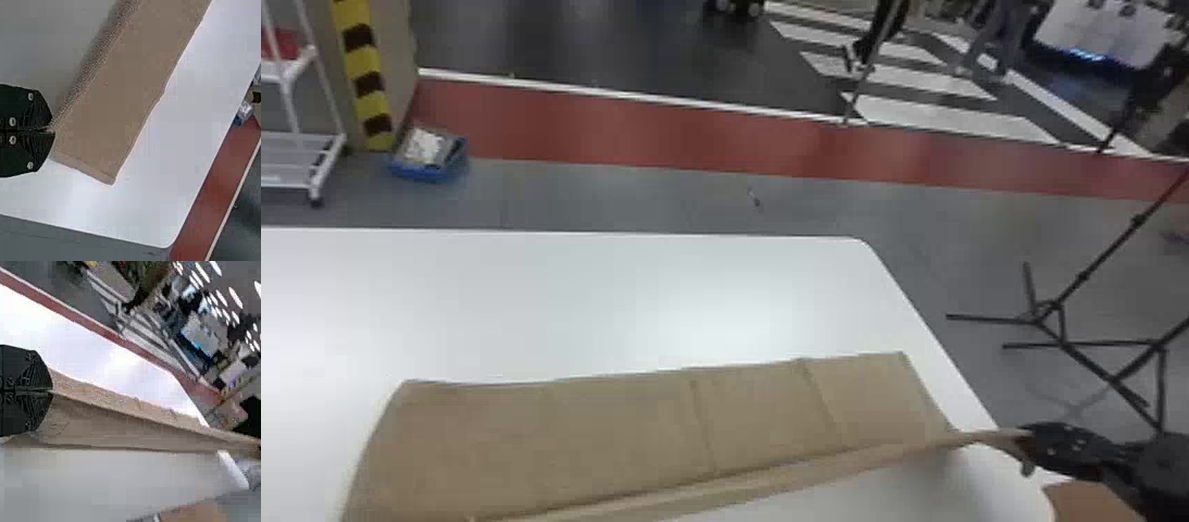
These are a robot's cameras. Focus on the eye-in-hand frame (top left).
The scene depth at point (33,249) is one thousand two hundred sixty-two millimetres.
Measured from the camera, the farther of point (189,25) and point (158,190) is point (158,190).
From the viewpoint of this photo, point (166,147) is five hundred eighteen millimetres away.
The picture puts point (60,176) at a depth of three hundred sixty-eight millimetres.
The distance from the camera to point (51,236) is one thousand three hundred eighteen millimetres.
The scene depth at point (20,213) is three hundred thirty-nine millimetres.
